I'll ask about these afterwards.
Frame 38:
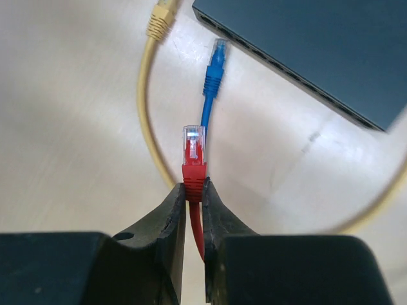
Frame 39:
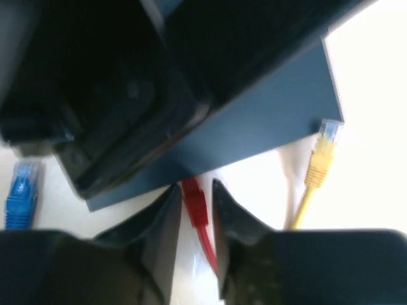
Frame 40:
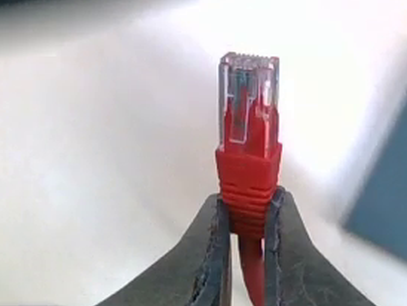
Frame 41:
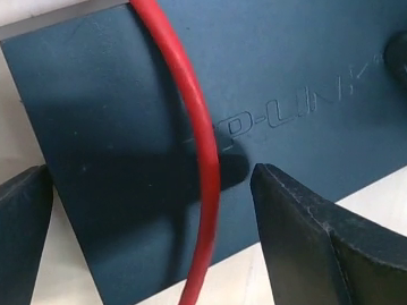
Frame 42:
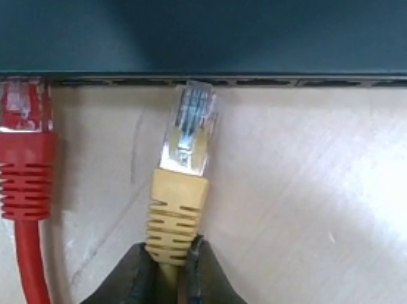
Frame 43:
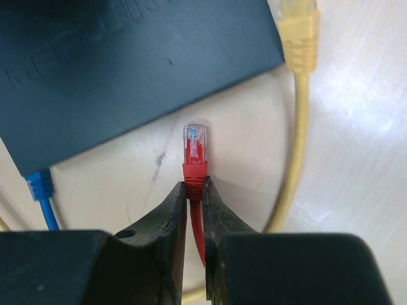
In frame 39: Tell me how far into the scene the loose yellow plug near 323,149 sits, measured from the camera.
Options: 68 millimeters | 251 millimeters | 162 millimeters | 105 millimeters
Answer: 162 millimeters
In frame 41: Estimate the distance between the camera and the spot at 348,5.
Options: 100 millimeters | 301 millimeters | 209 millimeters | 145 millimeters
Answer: 145 millimeters
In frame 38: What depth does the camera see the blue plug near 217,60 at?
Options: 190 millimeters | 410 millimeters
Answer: 190 millimeters
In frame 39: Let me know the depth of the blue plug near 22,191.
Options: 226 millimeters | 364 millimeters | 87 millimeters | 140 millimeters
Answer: 140 millimeters
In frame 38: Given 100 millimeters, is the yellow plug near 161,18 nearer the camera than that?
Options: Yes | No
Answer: No
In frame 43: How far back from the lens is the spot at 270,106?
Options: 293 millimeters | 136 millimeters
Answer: 136 millimeters
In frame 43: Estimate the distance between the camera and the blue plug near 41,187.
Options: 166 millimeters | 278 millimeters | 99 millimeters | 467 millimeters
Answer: 166 millimeters
